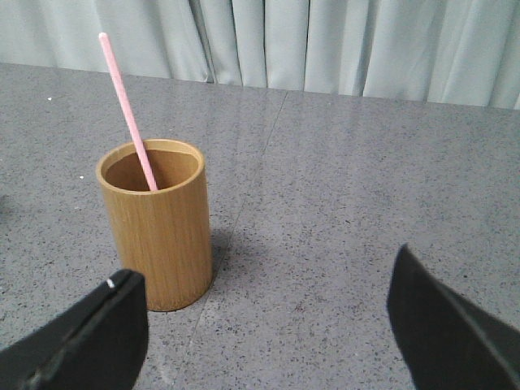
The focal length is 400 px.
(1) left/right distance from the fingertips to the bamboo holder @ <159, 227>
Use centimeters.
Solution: 7.8 cm to the left
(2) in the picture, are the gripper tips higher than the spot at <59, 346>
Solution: yes
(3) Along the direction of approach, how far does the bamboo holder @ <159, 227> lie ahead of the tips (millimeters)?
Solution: 173 mm
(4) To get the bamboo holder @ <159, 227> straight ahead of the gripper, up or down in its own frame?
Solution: down
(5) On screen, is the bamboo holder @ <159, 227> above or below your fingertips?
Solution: above
